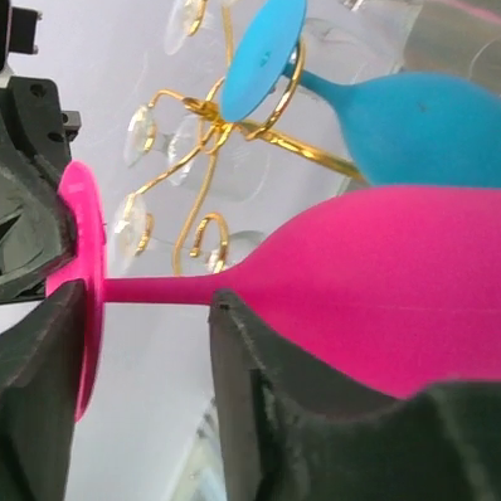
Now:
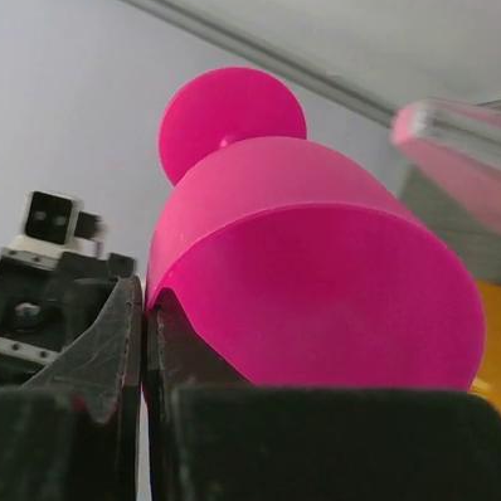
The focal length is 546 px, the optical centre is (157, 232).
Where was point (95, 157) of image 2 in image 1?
out of view
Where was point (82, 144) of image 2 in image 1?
out of view
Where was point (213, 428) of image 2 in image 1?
on the gripper
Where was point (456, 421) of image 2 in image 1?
on the gripper
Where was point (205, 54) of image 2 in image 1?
out of view
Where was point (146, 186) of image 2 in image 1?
[127, 16]
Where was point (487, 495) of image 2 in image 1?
on the gripper
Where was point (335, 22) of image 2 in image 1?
out of view
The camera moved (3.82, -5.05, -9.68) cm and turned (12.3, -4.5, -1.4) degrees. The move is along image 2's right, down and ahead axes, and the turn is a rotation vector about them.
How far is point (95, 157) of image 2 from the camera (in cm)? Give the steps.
In image 1: out of view, so can't triangulate
Depth by eye ≈ 79.0 cm
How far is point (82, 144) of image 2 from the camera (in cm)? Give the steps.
In image 1: out of view, so can't triangulate
Depth by eye ≈ 78.4 cm
